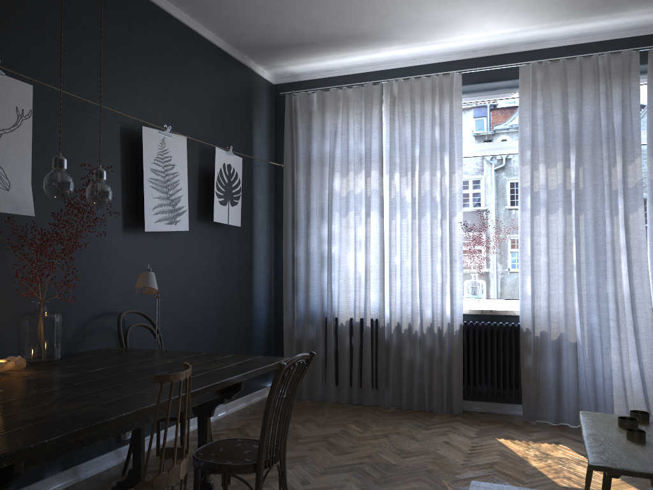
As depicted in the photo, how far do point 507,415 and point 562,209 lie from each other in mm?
1680

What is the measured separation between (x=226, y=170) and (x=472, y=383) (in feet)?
8.49

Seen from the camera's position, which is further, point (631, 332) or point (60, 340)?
point (631, 332)

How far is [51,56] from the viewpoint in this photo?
9.85ft

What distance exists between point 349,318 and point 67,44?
9.83 ft

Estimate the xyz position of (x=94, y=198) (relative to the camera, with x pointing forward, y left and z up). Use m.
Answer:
(2.41, 0.99, 0.24)

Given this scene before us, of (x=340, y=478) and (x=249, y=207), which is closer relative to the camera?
(x=340, y=478)

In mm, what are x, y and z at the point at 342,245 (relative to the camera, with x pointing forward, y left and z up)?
(4939, -136, 71)

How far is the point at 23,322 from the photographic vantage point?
2.55 metres

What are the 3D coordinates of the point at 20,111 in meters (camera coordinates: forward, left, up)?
(2.71, 1.47, 0.68)

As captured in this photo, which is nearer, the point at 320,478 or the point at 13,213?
the point at 13,213

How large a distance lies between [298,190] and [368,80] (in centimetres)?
117

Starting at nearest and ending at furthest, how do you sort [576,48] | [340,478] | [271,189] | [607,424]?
[607,424]
[340,478]
[576,48]
[271,189]

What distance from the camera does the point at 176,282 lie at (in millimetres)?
3995

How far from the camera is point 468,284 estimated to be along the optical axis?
4703mm

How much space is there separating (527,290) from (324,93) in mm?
2443

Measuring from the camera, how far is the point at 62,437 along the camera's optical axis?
1.48 m

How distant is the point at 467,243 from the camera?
4.62m

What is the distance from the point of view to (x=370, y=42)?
180 inches

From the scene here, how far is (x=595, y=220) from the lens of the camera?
4.20 m

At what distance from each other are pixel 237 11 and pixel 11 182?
6.98 ft

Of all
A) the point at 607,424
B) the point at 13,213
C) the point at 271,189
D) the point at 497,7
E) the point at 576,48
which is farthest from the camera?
the point at 271,189

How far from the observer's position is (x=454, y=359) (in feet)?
14.9
